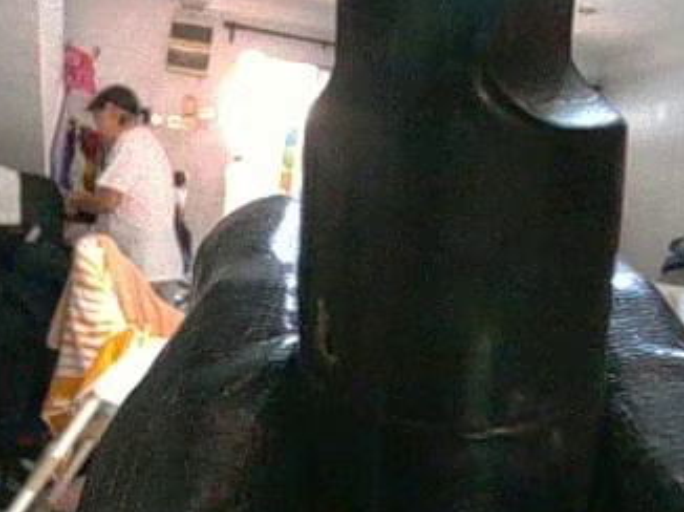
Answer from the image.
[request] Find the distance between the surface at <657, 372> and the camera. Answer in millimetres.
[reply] 66 mm
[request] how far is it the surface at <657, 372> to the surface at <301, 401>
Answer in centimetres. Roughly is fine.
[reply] 3 cm
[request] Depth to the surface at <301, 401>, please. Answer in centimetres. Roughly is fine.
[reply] 6 cm
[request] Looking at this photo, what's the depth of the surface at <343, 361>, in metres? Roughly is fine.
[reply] 0.06 m
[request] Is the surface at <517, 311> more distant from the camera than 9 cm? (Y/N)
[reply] N
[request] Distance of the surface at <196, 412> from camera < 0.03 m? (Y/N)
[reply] N
